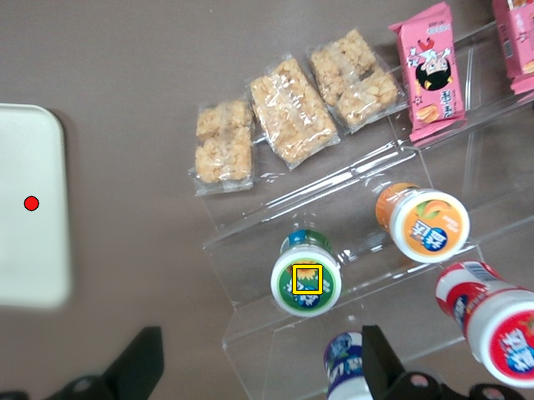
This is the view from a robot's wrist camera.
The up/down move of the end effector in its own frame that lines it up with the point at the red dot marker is 2.8 centimetres up.
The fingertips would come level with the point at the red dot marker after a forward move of 29.4 centimetres.
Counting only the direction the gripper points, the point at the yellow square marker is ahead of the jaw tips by 10.6 centimetres.
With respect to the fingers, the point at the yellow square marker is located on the right.
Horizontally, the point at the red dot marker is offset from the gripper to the left.
